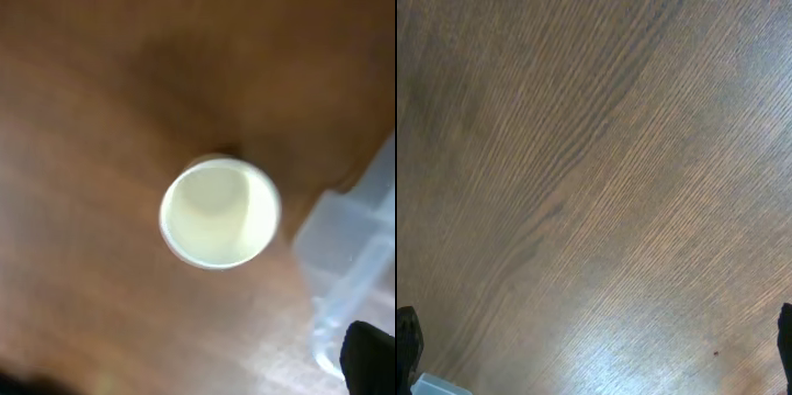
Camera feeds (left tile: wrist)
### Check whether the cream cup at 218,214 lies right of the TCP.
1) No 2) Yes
2

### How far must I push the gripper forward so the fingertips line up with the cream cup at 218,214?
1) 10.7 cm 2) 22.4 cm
2

